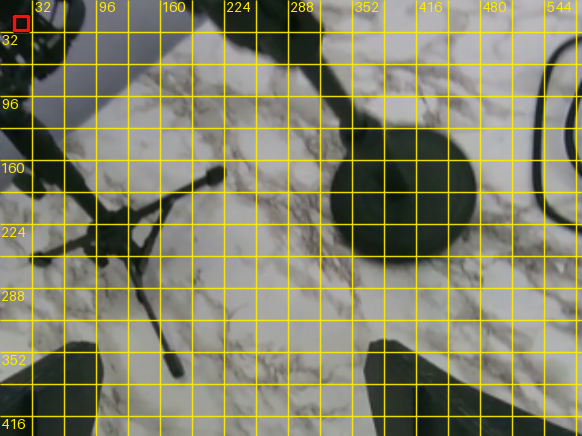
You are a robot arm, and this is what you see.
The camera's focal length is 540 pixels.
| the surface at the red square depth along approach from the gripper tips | 26.2 centimetres. |
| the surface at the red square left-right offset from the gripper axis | Left: 13.9 centimetres. |
